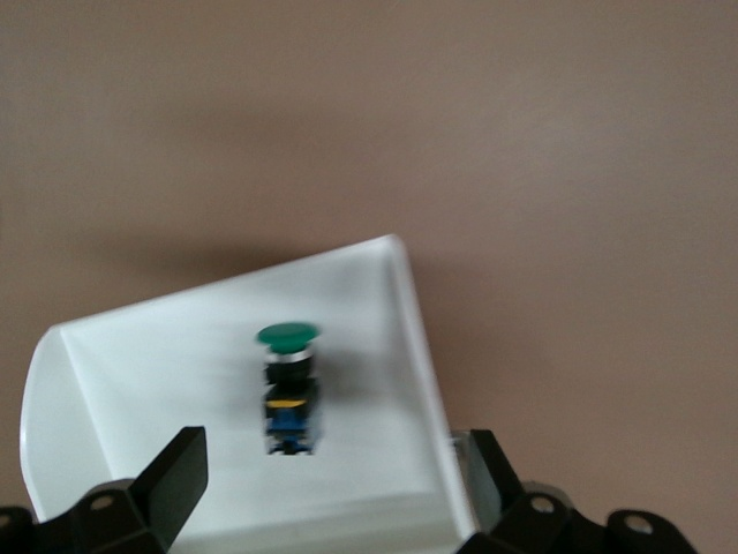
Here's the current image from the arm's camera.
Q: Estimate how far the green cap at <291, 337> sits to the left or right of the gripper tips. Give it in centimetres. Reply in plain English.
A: 4.5 cm to the left to line up with the green cap at <291, 337>.
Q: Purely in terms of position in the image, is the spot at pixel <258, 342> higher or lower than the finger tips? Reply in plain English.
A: In the image, the spot at pixel <258, 342> appears higher than the finger tips.
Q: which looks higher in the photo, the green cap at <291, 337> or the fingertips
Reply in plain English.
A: In the photo, the green cap at <291, 337> appears higher than the fingertips.
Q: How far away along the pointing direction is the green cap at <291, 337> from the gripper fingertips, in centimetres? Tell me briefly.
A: The green cap at <291, 337>: 15.3 cm.
